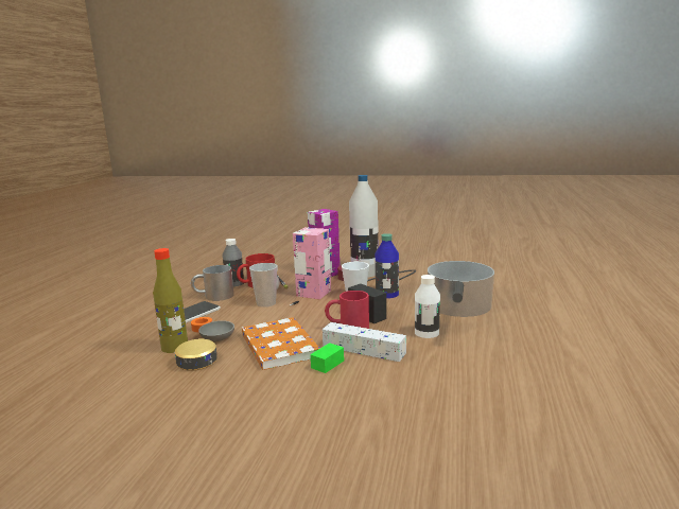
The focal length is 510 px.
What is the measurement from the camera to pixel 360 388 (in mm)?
969

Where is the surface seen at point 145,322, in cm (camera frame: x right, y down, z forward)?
(-49.7, 17.6, 130.7)

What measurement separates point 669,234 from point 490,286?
43.69 inches

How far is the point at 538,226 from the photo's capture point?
2140 millimetres

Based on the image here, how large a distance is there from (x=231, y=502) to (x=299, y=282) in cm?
77.8

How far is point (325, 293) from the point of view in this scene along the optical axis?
4.748 feet

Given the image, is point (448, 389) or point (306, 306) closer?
point (448, 389)

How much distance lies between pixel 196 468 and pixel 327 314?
0.515 metres

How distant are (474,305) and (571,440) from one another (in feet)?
1.620

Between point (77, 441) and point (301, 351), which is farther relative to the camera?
point (301, 351)

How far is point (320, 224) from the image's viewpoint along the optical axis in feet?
5.042

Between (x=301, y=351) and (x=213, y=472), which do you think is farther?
(x=301, y=351)

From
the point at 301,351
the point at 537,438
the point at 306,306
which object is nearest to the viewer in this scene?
the point at 537,438

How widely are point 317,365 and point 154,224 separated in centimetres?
168.4

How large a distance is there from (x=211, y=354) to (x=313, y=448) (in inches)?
14.25

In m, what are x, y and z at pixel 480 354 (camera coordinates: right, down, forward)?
(0.298, 0.213, 1.081)

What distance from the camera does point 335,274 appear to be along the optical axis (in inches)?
63.53

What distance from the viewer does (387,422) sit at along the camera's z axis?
863mm

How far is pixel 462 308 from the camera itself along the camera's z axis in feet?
4.154

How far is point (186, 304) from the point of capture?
55.82 inches

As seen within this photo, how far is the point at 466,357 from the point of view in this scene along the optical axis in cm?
107.0

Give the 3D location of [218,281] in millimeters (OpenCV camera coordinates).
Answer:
(-339, 76, 1422)

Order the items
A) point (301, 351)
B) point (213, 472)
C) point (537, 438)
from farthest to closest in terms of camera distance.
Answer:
point (301, 351), point (537, 438), point (213, 472)
